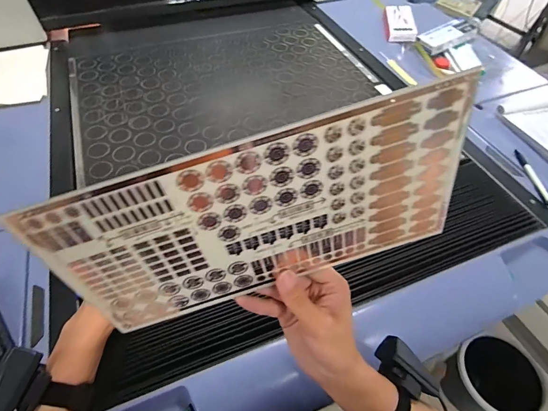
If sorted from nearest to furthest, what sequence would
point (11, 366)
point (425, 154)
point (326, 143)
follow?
point (326, 143), point (425, 154), point (11, 366)

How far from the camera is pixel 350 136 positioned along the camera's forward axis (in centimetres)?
21.8

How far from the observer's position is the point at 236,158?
0.206 metres

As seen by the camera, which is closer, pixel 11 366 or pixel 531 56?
pixel 11 366

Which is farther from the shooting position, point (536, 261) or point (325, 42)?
point (325, 42)

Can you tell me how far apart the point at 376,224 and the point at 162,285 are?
190 mm

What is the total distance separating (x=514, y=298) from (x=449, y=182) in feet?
1.205

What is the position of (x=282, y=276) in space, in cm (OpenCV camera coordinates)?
(0.7, 6.5, 29.4)

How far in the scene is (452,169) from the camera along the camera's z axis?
26.1 centimetres

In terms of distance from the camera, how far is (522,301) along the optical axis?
1.684ft

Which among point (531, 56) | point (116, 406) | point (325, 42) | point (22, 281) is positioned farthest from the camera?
point (531, 56)

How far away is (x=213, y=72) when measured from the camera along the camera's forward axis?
0.792 meters

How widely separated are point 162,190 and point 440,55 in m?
0.952

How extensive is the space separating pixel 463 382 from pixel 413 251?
2.781 feet

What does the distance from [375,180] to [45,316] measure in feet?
1.478

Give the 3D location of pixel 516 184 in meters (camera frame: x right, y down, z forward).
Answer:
(0.440, -0.038, 0.607)

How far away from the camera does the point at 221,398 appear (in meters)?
0.395

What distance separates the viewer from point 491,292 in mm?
510

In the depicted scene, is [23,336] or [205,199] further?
[23,336]

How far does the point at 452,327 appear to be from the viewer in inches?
19.73

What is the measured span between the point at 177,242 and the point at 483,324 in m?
0.503

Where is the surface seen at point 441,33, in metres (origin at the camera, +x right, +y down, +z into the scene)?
(0.453, -0.468, 0.897)

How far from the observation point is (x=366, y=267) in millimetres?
489
